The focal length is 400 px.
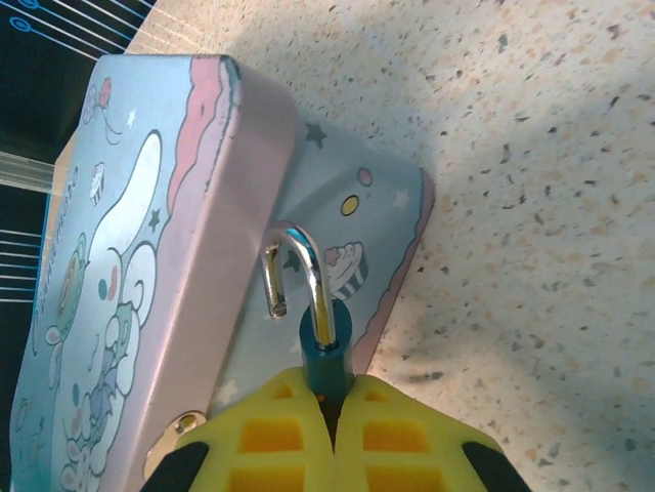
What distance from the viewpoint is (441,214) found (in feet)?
0.410

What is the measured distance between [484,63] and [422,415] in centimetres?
10.5

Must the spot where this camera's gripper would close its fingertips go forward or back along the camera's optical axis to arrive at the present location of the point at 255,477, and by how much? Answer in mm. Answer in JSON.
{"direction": "back", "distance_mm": 33}

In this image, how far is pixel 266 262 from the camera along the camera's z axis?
0.281 feet

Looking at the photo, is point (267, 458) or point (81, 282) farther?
point (81, 282)

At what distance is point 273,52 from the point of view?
210mm

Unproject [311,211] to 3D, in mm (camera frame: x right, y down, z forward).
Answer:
(-4, -9, 95)

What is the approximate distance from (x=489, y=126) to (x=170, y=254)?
0.095 meters

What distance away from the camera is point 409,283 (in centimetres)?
12.9

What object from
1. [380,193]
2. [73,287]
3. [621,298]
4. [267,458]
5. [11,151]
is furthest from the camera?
[11,151]

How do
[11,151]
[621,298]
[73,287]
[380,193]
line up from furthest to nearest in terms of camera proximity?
[11,151], [73,287], [380,193], [621,298]

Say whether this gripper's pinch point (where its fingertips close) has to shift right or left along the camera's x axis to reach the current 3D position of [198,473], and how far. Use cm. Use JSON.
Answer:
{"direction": "left", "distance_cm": 2.0}

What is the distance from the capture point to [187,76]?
0.089 metres

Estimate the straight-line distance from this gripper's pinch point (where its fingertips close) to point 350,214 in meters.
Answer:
0.045

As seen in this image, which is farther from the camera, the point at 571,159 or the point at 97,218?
the point at 97,218

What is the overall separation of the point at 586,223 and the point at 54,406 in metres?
0.167

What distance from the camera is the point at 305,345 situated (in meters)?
0.081

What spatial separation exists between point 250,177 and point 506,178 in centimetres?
7.3

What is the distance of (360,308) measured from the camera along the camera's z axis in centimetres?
11.9

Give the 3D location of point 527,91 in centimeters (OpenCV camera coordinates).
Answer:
(5.6, -4.4, 11.1)

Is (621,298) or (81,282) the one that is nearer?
(621,298)

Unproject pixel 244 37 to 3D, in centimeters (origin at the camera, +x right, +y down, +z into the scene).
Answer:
(-5.1, -12.7, 23.7)

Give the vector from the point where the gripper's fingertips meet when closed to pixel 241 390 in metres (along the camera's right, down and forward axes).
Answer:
(-0.023, -0.001, 0.004)

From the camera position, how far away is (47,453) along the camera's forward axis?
0.129 metres

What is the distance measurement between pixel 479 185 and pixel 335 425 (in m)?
0.080

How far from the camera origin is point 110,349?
0.332ft
